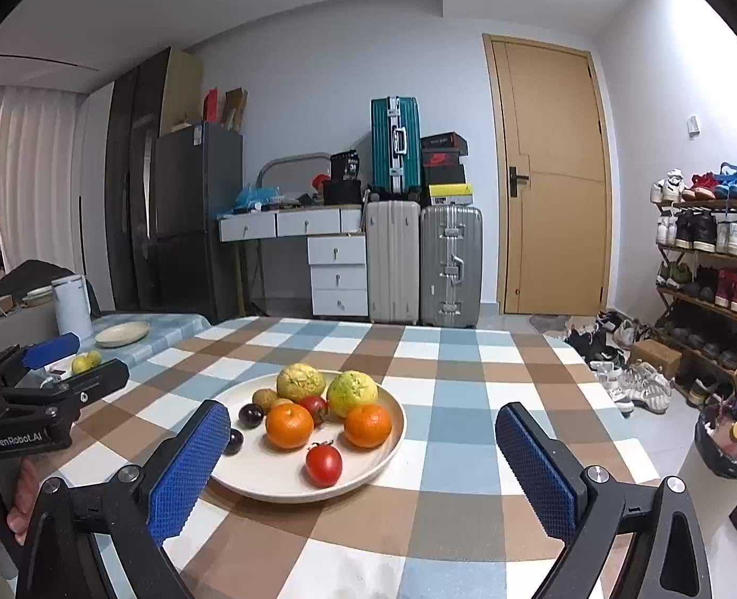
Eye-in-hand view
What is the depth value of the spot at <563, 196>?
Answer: 242 centimeters.
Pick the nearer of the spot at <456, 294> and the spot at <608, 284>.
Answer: The spot at <456, 294>.
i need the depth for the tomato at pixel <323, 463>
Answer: 23 centimeters.
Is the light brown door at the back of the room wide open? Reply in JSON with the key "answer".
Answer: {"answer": "no"}
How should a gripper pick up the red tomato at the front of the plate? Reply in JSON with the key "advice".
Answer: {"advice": "Close the jaws slowly around its sides with light, even pressure so the skin doesn't split, then lift it straight up."}
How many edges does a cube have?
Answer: A cube has twelve edges.
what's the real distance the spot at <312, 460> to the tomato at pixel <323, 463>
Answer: 1 centimeter.
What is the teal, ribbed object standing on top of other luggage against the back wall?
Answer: It is a hard-shell suitcase.
